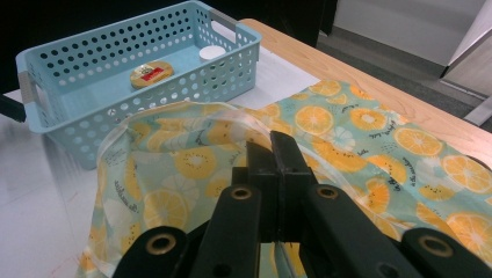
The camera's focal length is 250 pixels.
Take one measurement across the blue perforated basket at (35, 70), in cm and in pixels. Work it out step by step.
Actual size: about 28.4 cm
Opposite edges: (26, 119), (258, 49)
Size in pixels = sqrt((258 - 26)^2 + (119 - 49)^2) = 242 px
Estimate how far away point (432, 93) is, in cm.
130.6
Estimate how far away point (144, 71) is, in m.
0.411
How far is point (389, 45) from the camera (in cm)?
150.5
